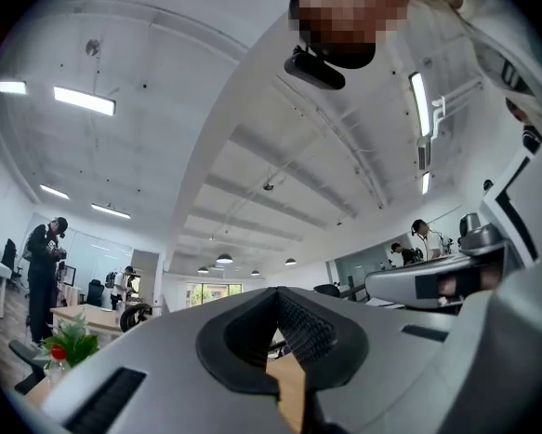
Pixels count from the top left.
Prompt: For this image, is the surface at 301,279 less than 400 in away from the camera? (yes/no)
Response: yes

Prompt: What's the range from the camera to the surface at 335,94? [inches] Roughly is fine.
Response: 65 in from the camera.

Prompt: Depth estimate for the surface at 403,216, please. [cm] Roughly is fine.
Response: About 388 cm.

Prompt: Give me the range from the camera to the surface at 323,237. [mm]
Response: Depth: 5940 mm.

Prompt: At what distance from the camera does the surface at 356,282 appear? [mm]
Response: Estimated at 4650 mm.

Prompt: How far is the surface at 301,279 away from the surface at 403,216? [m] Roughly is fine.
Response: That's roughly 4.80 m.

